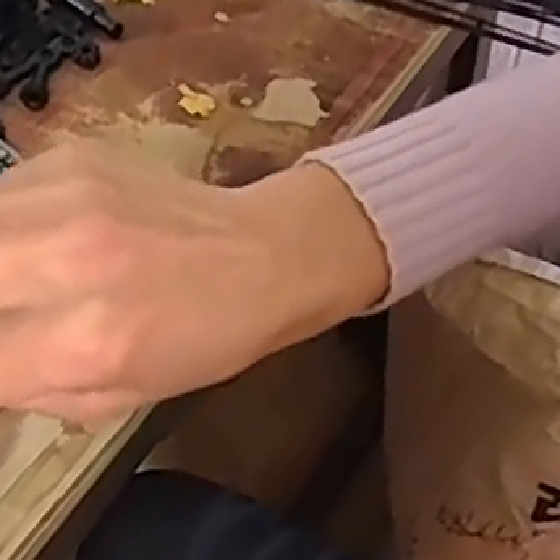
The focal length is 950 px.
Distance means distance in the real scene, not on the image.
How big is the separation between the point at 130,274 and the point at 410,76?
43.1 cm

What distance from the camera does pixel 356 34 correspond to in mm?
657

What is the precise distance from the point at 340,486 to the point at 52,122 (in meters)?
0.668

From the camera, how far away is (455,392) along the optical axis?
31.04 inches

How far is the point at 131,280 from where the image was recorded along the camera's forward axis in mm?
246

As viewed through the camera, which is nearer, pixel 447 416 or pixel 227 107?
pixel 227 107

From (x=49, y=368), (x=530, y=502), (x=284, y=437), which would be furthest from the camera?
(x=284, y=437)

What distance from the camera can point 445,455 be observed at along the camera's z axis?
0.833m

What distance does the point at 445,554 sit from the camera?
0.888 meters

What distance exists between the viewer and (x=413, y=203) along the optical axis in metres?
0.317

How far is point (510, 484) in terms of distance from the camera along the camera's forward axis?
2.604 ft

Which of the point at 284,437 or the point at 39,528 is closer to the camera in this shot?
the point at 39,528

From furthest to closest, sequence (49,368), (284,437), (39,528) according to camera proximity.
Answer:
(284,437)
(39,528)
(49,368)

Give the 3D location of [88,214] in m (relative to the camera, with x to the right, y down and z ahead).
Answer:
(-0.050, -0.017, 0.245)

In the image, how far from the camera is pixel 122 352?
24.3 cm

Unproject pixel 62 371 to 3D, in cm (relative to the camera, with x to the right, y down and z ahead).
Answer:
(-5.4, 2.2, 23.8)

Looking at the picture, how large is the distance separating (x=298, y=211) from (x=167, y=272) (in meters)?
0.062

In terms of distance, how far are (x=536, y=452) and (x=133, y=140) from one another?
1.323ft

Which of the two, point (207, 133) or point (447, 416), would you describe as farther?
point (447, 416)

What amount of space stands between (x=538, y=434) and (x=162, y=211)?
0.547 metres

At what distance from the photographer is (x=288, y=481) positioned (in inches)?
45.18

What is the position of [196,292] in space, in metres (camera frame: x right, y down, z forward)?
(-0.023, 0.003, 0.266)

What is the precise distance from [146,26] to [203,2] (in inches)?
1.80
